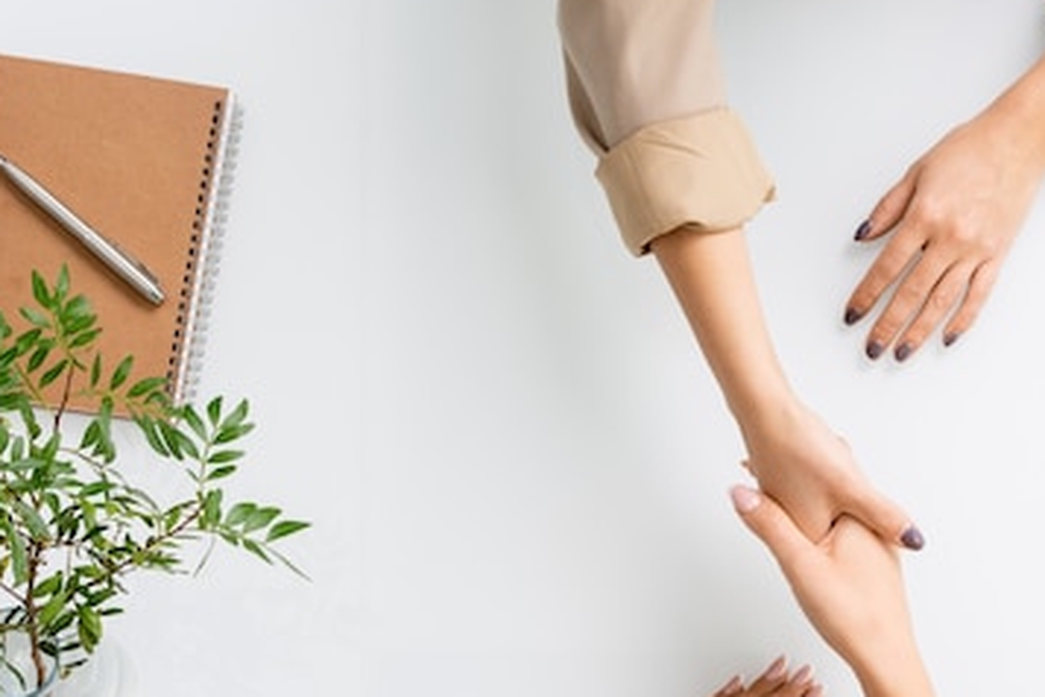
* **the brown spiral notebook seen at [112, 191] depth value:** 155 centimetres
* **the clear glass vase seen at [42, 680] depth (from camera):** 144 centimetres
